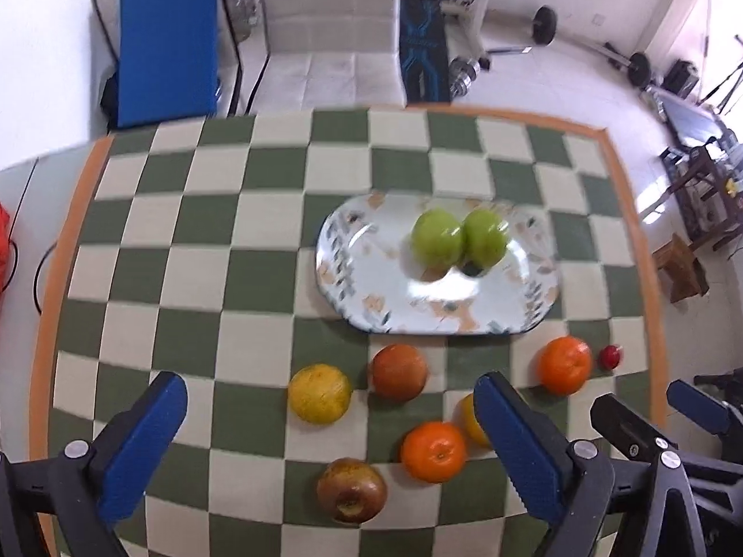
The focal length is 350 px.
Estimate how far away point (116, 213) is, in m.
0.42
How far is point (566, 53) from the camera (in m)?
1.61
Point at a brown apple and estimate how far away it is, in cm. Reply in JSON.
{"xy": [351, 490], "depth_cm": 25.5}
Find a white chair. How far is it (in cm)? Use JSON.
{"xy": [332, 35], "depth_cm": 88.4}
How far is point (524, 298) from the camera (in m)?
0.35
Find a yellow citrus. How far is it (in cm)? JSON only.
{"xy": [319, 393], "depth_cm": 28.9}
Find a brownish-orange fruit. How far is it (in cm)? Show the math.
Position in the image: (398, 372)
Edge pixels: (384, 400), (411, 345)
Size in the image = √((411 - 384)² + (400 - 345)²) = 61 px
Actual size ≈ 5.5 cm
Depth = focal length × actual size / size in the image = 350 × 5.5 / 61 = 31.6 cm
